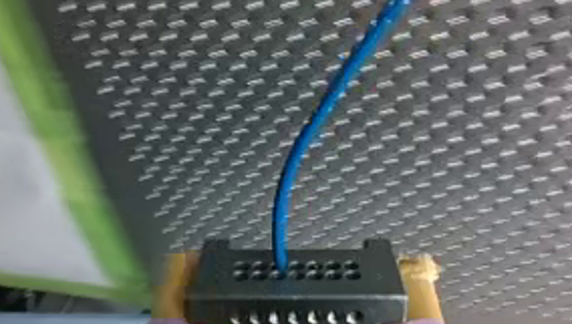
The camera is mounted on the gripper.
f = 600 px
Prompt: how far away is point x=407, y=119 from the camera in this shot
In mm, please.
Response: 363 mm

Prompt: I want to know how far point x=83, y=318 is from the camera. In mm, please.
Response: 593 mm

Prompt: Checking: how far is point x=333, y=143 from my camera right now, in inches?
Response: 15.4 in

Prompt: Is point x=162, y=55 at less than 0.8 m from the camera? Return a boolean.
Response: true

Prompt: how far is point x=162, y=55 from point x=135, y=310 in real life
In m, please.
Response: 0.315 m

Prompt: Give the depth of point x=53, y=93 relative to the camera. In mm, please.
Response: 422 mm

